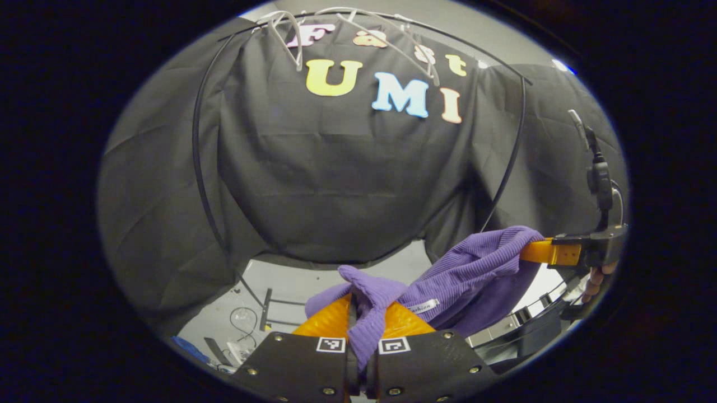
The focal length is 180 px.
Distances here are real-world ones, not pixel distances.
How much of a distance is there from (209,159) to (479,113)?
1.813 meters

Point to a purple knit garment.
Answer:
[470,274]

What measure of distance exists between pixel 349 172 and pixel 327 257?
792 millimetres

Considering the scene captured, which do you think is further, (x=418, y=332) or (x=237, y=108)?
(x=237, y=108)

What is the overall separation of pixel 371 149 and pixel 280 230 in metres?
0.861

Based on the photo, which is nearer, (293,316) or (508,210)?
(508,210)

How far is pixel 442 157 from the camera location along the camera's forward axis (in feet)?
3.579

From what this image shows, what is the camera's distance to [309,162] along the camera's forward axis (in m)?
0.976

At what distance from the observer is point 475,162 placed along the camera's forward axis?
1.025 m

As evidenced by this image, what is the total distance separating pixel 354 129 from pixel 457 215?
105.8 cm

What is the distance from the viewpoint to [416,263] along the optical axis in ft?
4.615

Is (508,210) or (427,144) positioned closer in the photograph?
(508,210)

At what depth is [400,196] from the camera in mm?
1186

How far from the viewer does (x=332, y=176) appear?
3.414ft

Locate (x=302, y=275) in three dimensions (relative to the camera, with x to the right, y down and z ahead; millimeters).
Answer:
(-447, 649, 1284)

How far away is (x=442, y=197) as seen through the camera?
1.207 m

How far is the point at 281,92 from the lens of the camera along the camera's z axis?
0.753 metres

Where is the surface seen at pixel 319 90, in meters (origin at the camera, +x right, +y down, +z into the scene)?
(-0.222, -0.740, 0.809)
